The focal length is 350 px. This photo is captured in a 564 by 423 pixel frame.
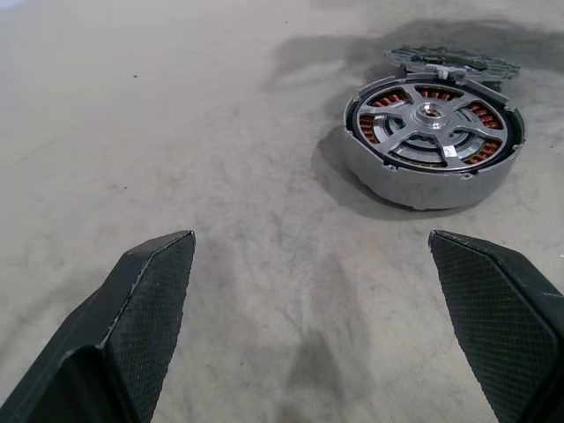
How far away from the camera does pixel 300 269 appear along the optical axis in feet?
0.570

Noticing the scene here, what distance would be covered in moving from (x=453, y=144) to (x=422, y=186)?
3.2 centimetres

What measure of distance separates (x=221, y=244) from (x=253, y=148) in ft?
0.261

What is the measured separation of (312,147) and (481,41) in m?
0.195

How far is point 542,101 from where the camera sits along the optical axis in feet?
0.766

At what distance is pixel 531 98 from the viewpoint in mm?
238

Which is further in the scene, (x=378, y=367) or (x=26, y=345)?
(x=26, y=345)

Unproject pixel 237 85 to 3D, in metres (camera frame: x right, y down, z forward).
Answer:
(-0.038, -0.109, 0.296)

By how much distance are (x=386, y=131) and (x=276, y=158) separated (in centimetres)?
7.2

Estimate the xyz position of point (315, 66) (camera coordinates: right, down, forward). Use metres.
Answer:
(0.029, -0.127, 0.299)

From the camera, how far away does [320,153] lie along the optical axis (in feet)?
0.742

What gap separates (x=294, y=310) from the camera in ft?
0.525

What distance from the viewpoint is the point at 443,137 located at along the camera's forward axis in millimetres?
184

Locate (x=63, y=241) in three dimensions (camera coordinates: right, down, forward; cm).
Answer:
(-13.2, 1.7, 20.7)

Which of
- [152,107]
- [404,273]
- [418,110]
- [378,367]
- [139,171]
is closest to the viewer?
[378,367]

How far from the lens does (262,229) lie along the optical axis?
0.193m

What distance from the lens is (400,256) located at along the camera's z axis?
0.562ft

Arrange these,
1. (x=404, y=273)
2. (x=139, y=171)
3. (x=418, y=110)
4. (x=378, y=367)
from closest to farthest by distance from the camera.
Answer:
1. (x=378, y=367)
2. (x=404, y=273)
3. (x=418, y=110)
4. (x=139, y=171)

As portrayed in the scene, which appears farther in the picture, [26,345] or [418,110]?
[418,110]

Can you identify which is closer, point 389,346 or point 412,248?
point 389,346

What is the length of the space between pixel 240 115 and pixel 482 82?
17.3 cm

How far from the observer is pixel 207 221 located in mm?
201

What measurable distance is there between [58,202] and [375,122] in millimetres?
213
